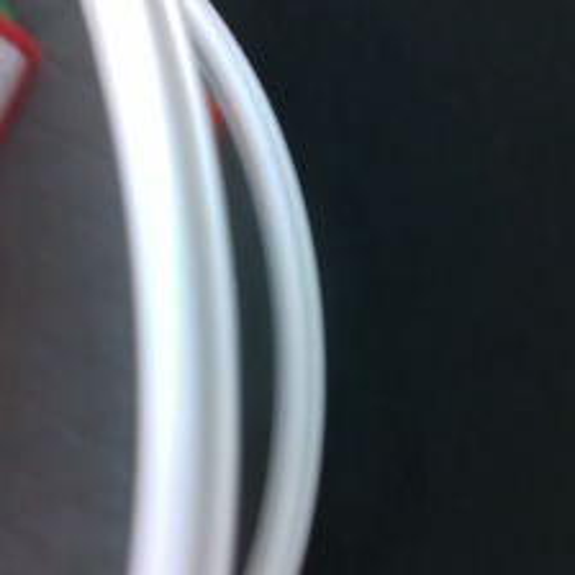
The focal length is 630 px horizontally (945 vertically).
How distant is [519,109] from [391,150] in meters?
0.057

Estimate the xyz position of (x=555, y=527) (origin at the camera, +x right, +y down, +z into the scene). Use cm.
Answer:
(11.3, 7.0, 27.9)

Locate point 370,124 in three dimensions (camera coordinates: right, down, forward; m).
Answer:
(0.035, -0.051, 0.293)

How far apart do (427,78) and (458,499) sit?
0.420 ft

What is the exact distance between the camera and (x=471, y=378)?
0.939ft

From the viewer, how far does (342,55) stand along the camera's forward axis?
0.295 meters

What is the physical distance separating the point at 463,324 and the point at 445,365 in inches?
0.58

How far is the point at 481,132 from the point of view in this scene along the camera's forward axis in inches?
11.17

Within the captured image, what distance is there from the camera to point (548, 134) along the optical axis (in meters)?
0.280

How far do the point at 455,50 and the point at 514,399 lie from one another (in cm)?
10.8

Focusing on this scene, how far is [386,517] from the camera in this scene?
11.49 inches

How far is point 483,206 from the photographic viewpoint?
0.935 ft

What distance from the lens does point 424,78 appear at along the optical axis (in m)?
0.288

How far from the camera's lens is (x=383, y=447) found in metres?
0.293

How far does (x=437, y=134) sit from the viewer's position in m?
0.288

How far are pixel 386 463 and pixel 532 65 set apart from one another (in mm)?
135

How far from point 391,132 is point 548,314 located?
88mm

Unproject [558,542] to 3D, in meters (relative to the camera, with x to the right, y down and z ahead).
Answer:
(0.114, 0.074, 0.279)
